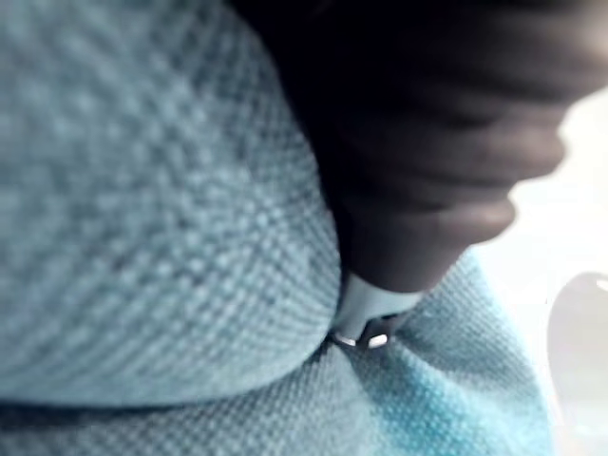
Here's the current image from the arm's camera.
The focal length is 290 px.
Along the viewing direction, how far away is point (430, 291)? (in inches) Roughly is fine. 3
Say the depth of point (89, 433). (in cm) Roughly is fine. 4
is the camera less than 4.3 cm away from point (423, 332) no
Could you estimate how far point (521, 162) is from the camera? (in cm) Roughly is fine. 5
